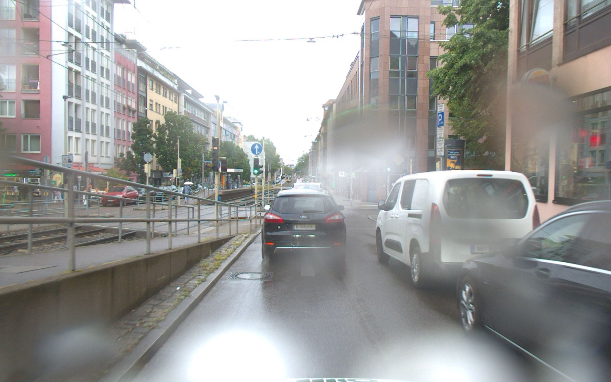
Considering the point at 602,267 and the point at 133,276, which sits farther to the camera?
the point at 133,276

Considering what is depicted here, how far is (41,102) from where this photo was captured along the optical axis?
4474 cm

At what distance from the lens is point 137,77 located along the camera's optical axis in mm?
66004

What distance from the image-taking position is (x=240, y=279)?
28.1ft

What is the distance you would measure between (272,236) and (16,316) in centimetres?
674

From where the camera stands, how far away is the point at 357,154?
51.9 meters

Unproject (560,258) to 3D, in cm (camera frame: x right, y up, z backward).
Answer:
(188, -50, -387)

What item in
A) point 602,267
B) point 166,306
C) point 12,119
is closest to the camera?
point 602,267

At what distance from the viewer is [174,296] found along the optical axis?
6743 mm

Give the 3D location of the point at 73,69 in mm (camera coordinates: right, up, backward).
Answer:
(-21647, 10312, -46960)

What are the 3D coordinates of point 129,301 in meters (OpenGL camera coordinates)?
(-1.99, -1.19, -5.67)

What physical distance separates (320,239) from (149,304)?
14.3ft

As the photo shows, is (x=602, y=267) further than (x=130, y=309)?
No

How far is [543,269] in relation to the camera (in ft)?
13.1

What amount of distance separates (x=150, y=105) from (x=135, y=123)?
16.2 m

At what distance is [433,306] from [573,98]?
603 cm

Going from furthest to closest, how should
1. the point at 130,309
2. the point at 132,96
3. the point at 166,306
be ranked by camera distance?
the point at 132,96
the point at 166,306
the point at 130,309

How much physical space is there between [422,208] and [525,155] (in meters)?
7.18

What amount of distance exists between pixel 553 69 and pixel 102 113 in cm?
5098

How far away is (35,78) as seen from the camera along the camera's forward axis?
4710 cm

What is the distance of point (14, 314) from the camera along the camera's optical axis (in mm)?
3372

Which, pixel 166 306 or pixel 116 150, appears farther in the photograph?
pixel 116 150

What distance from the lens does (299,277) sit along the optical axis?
993 cm
